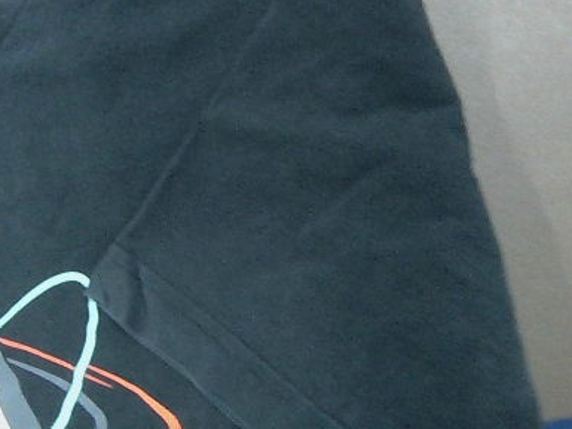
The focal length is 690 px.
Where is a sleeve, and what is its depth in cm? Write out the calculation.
Pixel: (309, 260)
Opposite edges: (102, 306), (484, 204)
Apparent size = sqrt((484 - 102)^2 + (306 - 204)^2) = 395 px
True size ≈ 15.1 cm
Depth = focal length * true size / apparent size = 690 * 15.1 / 395 = 26.4 cm
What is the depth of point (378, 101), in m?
0.24
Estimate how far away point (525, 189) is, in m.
0.24
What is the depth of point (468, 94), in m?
0.25
